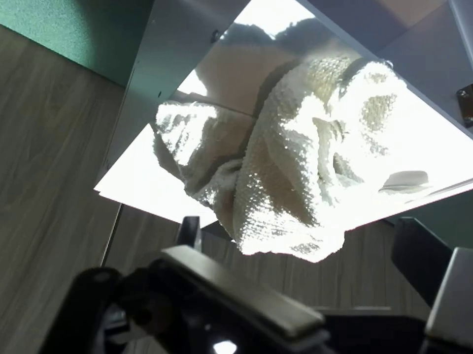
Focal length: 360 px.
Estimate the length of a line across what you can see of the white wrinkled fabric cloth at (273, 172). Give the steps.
True size ≈ 17.6 cm
Opposite edges: (191, 196), (399, 136)
Size in pixels = √((399 - 191)² + (196 - 136)²) = 216 px
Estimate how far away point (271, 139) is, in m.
0.23
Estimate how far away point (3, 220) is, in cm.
69.4
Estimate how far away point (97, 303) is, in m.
0.09
